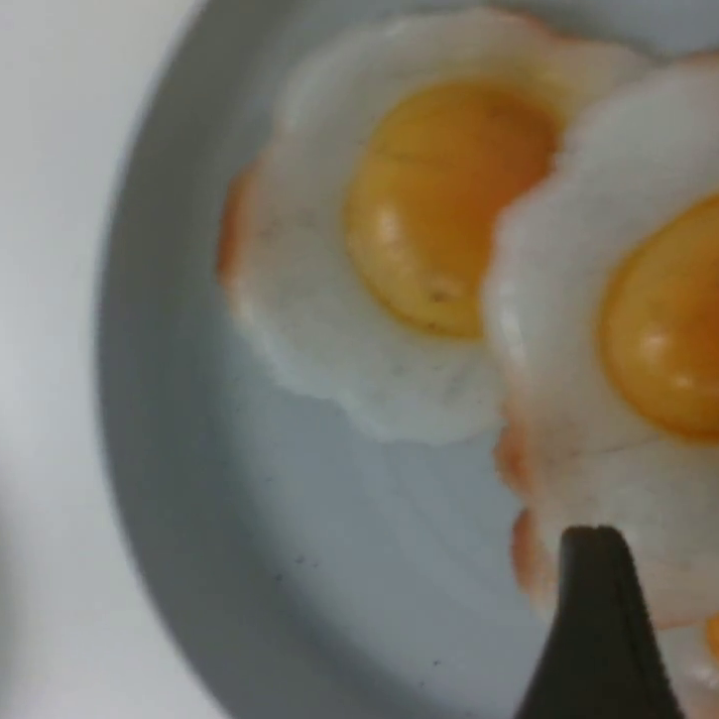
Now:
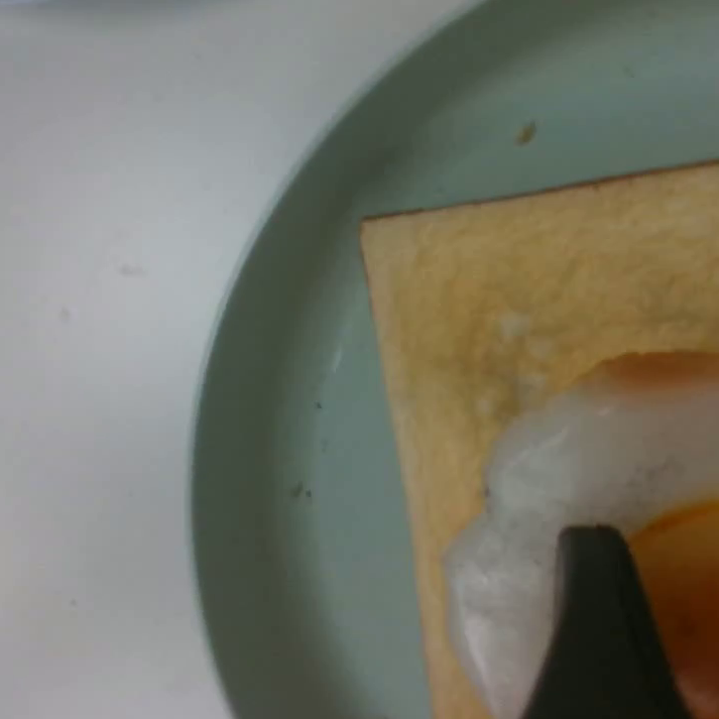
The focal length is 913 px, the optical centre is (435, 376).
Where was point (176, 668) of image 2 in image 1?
out of view
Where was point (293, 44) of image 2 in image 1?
out of view
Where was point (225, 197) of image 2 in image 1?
out of view
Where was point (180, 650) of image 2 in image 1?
out of view
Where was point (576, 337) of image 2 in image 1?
out of view
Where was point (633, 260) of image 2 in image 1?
out of view
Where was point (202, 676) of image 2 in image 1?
out of view
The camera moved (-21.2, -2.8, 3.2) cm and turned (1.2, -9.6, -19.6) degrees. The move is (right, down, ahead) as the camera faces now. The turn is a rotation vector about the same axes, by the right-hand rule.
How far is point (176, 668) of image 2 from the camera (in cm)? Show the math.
Same point in image 1: out of view, so can't triangulate
Estimated depth ~ 20.0 cm
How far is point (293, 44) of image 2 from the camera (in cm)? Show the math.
Same point in image 1: out of view, so can't triangulate
Estimated depth ~ 17.7 cm
